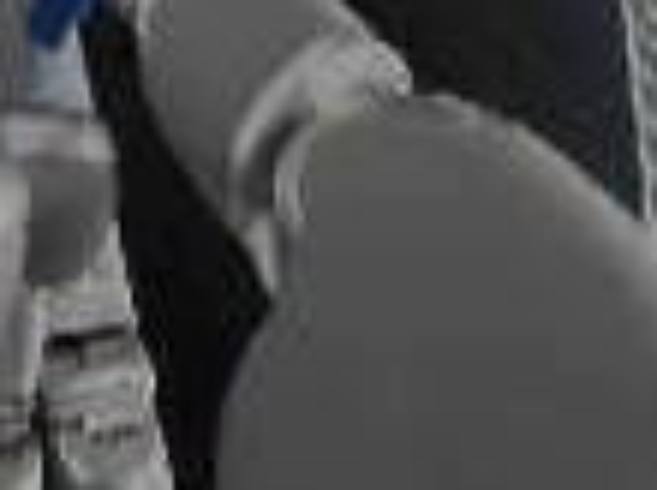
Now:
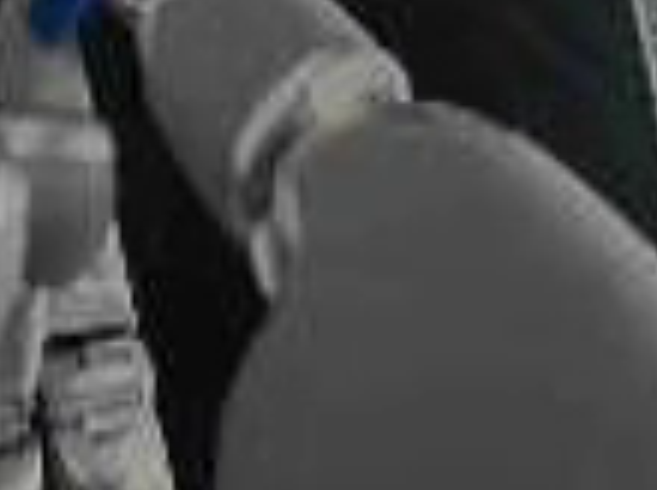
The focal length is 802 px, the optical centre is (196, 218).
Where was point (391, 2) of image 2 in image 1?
[389, 0]
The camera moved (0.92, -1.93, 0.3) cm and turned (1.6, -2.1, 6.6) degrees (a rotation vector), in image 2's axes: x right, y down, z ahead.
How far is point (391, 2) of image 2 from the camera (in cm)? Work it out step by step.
In image 1: (389, 0)
Lens distortion: too large to triangulate
Estimated depth ≈ 125.3 cm
